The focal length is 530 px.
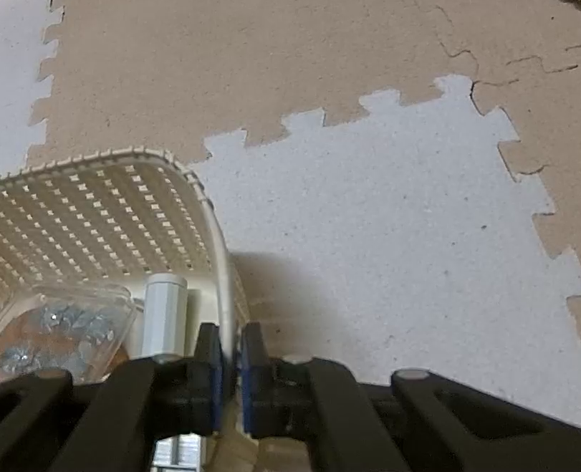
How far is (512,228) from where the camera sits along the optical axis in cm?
25.3

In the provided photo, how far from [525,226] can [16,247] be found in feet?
0.827

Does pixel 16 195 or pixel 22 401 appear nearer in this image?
pixel 22 401

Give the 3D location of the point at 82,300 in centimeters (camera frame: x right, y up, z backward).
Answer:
(-10.5, -3.4, -25.7)

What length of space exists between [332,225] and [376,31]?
0.147 metres

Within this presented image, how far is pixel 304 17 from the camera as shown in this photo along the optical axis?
13.67 inches

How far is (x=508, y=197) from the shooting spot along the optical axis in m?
0.261

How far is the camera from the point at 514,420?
70 mm

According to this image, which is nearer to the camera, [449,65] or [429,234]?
[429,234]

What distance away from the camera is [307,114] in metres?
0.306

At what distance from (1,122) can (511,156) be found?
1.156ft

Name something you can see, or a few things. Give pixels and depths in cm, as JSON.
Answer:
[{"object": "basket", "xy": [51, 223], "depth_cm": 21.6}]

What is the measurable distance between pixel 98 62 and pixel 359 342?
0.278 metres

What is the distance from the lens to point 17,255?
9.43 inches

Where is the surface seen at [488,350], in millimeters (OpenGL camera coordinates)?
(91, -53, -228)

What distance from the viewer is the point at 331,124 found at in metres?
0.300

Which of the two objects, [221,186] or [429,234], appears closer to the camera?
[429,234]

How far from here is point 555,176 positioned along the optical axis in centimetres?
26.2
